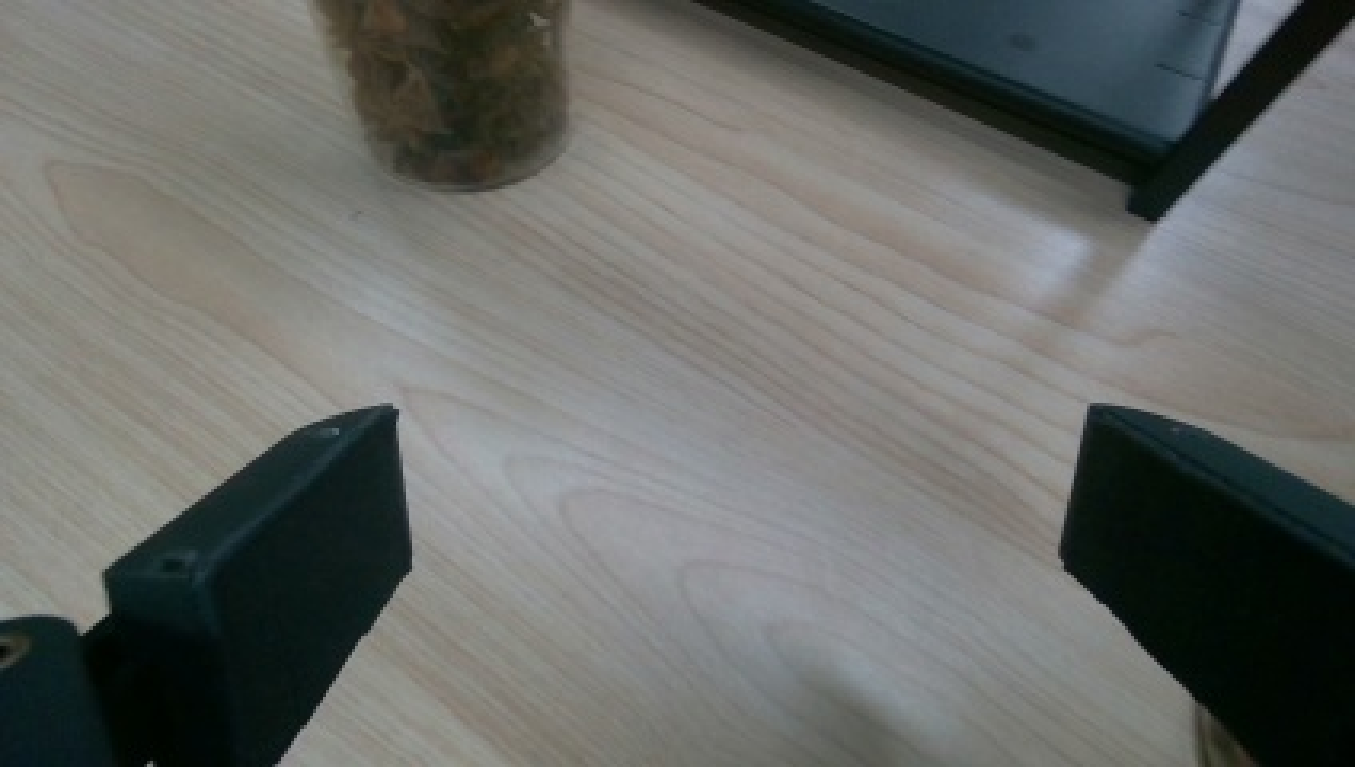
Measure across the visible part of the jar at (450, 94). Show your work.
Real span ≈ 5.4 cm
Edge pixels: (353, 94), (564, 94)
Span in the image = 564 − 353 = 211 px
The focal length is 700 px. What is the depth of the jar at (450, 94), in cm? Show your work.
Distance = focal length × real span / span in the image = 700 × 5.4 / 211 = 17.9 cm
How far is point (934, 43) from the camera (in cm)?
23.2
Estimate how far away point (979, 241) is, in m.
0.201
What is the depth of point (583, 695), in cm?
13.1
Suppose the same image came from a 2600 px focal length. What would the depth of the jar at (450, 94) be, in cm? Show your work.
Distance = focal length × real span / span in the image = 2600 × 5.4 / 211 = 66.5 cm
